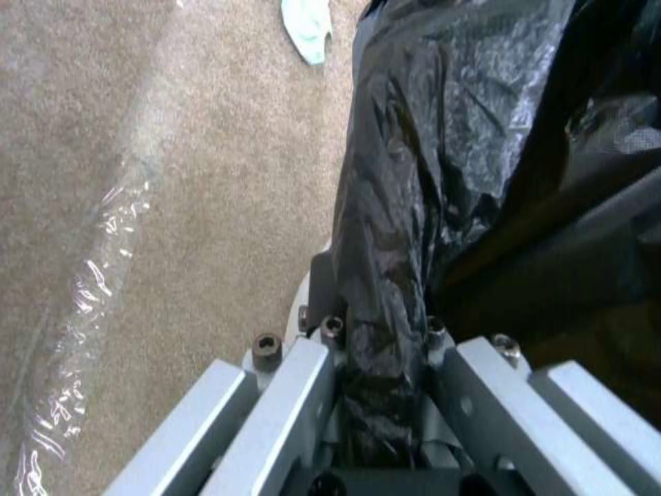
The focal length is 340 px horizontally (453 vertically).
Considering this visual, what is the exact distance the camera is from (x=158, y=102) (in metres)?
0.354

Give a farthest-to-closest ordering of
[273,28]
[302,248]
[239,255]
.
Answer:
[273,28]
[302,248]
[239,255]

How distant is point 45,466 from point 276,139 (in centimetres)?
31.2

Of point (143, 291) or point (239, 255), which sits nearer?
point (143, 291)

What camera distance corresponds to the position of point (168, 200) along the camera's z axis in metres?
0.336

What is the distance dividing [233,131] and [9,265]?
0.718 ft

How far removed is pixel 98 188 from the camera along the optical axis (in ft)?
1.015

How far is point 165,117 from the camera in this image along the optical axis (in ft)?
1.161

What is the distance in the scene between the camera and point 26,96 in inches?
11.82

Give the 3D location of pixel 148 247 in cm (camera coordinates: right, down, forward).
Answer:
(-17.2, 0.0, 31.7)

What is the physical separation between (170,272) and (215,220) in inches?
2.37

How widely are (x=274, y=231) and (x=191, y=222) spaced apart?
8.7 centimetres

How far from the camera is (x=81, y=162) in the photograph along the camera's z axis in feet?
1.012

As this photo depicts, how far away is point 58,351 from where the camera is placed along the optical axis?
0.269m

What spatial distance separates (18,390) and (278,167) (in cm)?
27.7

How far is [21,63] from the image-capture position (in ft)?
0.999

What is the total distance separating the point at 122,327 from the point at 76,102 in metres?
0.169

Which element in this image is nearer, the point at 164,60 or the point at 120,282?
the point at 120,282

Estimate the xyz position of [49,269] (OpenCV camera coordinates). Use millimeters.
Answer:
(-236, 13, 279)

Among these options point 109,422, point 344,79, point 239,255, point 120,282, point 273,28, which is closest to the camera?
point 109,422

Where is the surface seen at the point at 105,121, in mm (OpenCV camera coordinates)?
(-219, -93, 326)

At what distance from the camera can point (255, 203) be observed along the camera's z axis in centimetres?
37.8

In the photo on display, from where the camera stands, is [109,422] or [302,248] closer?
[109,422]
